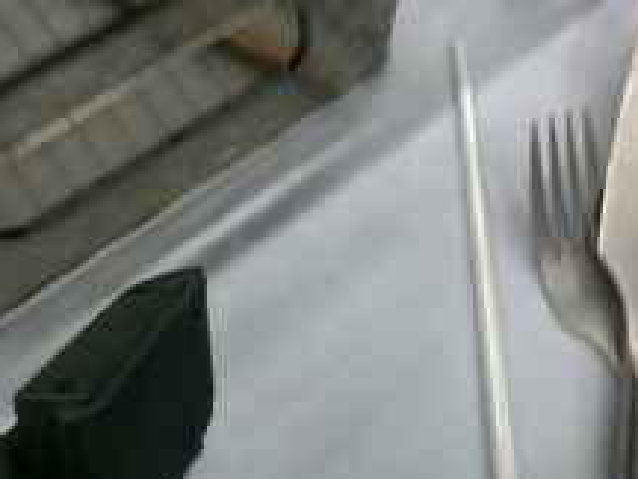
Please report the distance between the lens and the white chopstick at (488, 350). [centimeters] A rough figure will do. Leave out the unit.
17

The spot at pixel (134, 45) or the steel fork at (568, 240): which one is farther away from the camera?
steel fork at (568, 240)

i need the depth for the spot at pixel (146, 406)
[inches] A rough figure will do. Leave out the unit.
3

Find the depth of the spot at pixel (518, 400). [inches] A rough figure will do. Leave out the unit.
7

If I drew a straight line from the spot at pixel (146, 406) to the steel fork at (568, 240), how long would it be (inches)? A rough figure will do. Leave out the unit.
5

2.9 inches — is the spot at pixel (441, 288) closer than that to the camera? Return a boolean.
False

